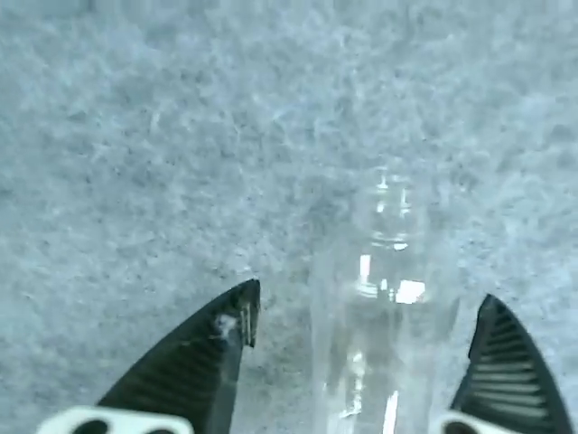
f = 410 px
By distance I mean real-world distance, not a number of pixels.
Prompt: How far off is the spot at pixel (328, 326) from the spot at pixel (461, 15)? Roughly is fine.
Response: Around 10 centimetres.

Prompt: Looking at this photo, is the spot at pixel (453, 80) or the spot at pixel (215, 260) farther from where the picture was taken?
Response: It's the spot at pixel (215, 260).

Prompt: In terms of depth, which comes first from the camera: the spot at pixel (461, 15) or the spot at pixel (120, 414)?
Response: The spot at pixel (120, 414), it seems.

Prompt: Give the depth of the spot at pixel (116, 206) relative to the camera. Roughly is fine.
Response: Around 13 centimetres.

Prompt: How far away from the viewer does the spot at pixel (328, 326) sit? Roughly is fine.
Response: Close to 14 centimetres.

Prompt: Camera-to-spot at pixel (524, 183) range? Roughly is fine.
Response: Its depth is about 12 centimetres.

